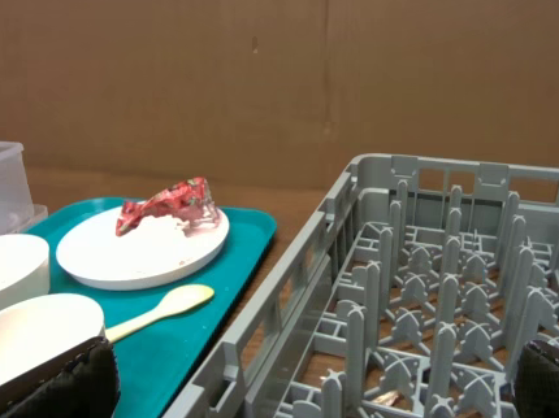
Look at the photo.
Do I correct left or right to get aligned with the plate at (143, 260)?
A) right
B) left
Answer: B)
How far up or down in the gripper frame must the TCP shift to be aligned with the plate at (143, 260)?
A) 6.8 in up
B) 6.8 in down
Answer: B)
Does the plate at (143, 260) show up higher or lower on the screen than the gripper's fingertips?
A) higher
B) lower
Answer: A)
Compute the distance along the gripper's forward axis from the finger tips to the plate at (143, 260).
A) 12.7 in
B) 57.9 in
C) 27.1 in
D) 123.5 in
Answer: A)
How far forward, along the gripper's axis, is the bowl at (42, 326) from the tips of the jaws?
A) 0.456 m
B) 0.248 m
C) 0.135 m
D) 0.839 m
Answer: C)
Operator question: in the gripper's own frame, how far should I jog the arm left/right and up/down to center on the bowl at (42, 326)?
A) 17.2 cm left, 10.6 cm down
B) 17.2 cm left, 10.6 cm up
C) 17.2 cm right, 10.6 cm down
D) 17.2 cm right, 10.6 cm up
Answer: A)
